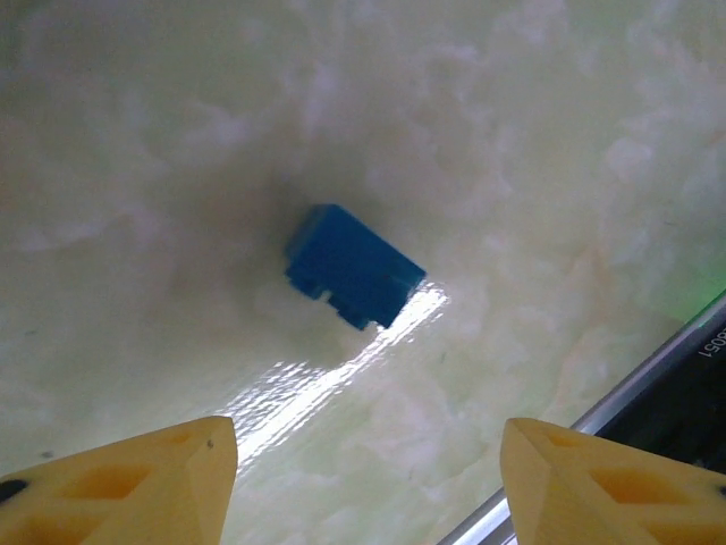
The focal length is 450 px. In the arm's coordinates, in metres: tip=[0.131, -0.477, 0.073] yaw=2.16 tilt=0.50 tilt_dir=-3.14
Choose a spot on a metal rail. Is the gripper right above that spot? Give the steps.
Metal rail: pixel (614, 404)
Going straight down, the gripper lands at: (321, 345)
Error right in the picture ≈ 0.125 m
Error up in the picture ≈ -0.034 m
Picture right, in the arm's axes = (cos(yaw), sin(yaw)) = (cos(2.16), sin(2.16)) = (-0.556, 0.831)
Picture up, in the arm's axes = (-sin(yaw), cos(yaw)) = (-0.831, -0.556)
Move = error right × picture right + error up × picture up = 0.125 × (-0.556, 0.831) + (-0.034) × (-0.831, -0.556) = (-0.041, 0.123) m
Goal = tip + move = (0.131, -0.477) + (-0.041, 0.123) = (0.090, -0.354) m
Distance to move = √((-0.041)² + 0.123²) = 0.130 m
Lined up (within 0.02 m)? 0.130 ≥ 0.02, so no
